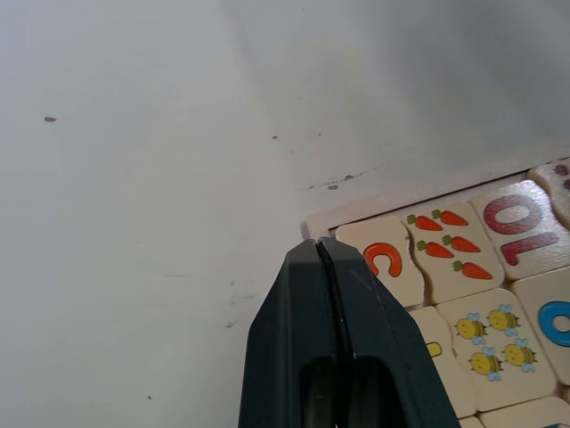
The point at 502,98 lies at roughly 15.9cm from the camera.
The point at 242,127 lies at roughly 17.1cm from the camera.
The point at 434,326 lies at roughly 12.6cm from the camera.
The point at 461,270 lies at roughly 13.2cm from the camera.
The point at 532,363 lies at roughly 11.7cm from the camera.
